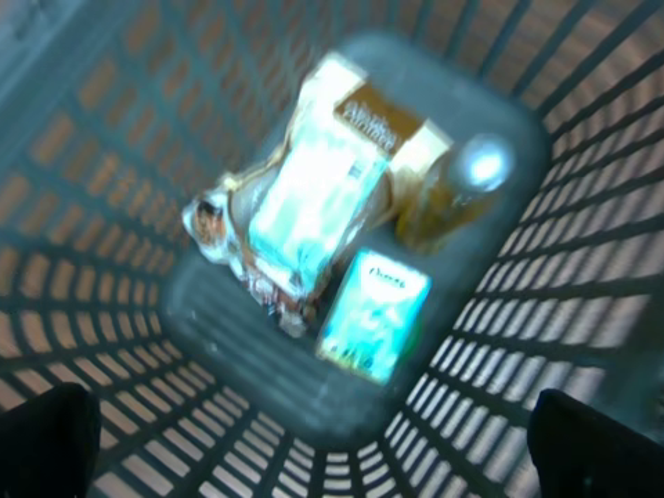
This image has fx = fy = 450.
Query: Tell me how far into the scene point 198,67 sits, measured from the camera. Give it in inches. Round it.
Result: 11 inches
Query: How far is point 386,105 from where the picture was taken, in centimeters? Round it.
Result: 42 centimeters
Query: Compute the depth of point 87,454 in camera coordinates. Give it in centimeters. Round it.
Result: 9 centimeters
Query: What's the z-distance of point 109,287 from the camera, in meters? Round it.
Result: 0.31 meters
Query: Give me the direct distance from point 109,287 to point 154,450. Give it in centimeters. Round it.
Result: 13 centimeters
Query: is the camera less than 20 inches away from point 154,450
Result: yes
